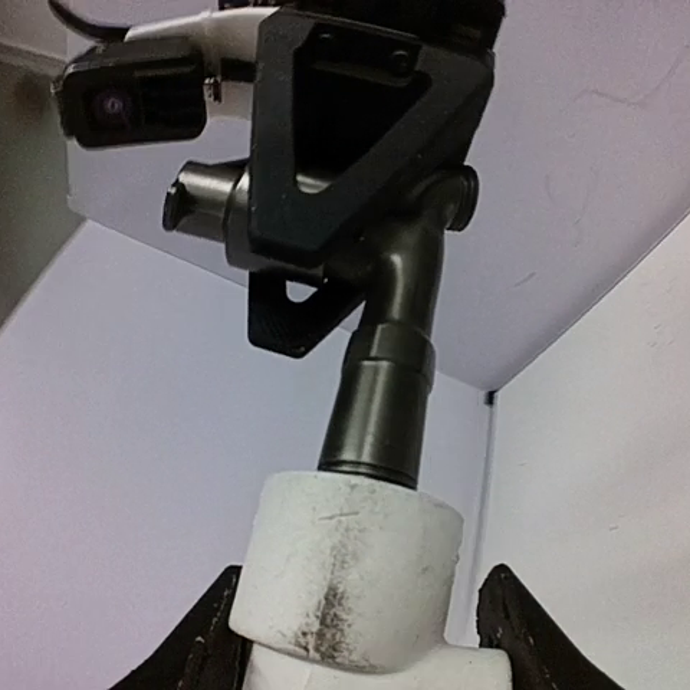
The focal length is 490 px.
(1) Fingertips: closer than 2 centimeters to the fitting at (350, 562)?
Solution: No.
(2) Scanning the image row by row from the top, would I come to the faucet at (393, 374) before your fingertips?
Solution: Yes.
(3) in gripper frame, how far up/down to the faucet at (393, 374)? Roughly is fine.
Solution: The gripper should go 4 centimeters up.
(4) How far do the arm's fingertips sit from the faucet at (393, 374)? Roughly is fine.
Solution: The gap is 5 centimeters.
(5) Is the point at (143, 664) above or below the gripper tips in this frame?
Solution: The point at (143, 664) appears below the gripper tips in the frame.
